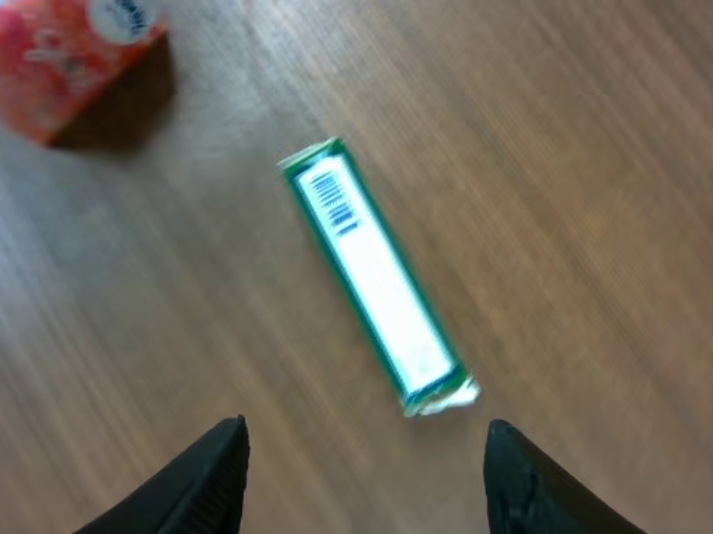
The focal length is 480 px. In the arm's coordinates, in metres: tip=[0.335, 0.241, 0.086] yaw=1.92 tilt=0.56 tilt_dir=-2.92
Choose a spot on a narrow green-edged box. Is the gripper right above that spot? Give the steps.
Narrow green-edged box: pixel (431, 378)
Going straight down, the gripper lands at: (346, 383)
Error right in the picture ≈ 0.026 m
Error up in the picture ≈ 0.005 m
Picture right, in the arm's axes = (cos(yaw), sin(yaw)) = (cos(1.92), sin(1.92)) = (-0.342, 0.940)
Picture up, in the arm's axes = (-sin(yaw), cos(yaw)) = (-0.940, -0.342)
Move = error right · picture right + error up · picture up = 0.026 · (-0.342, 0.940) + 0.005 · (-0.940, -0.342) = (-0.014, 0.023) m
New position = tip + move = (0.335, 0.241) + (-0.014, 0.023) = (0.321, 0.264) m
Distance to move = √((-0.014)² + 0.023²) = 0.027 m
Lined up (within 0.02 m)? 0.027 ≥ 0.02, so no
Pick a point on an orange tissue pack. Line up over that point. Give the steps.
Orange tissue pack: pixel (28, 57)
Going straight down, the gripper lands at: (346, 383)
Error right in the picture ≈ -0.109 m
Error up in the picture ≈ 0.110 m
Picture right, in the arm's axes = (cos(yaw), sin(yaw)) = (cos(1.92), sin(1.92)) = (-0.342, 0.940)
Picture up, in the arm's axes = (-sin(yaw), cos(yaw)) = (-0.940, -0.342)
Move = error right · picture right + error up · picture up = -0.109 · (-0.342, 0.940) + 0.110 · (-0.940, -0.342) = (-0.066, -0.140) m
New position = tip + move = (0.335, 0.241) + (-0.066, -0.140) = (0.269, 0.101) m
Distance to move = √((-0.066)² + (-0.140)²) = 0.155 m
Already lined up (within 0.02 m)? 0.155 ≥ 0.02, so no
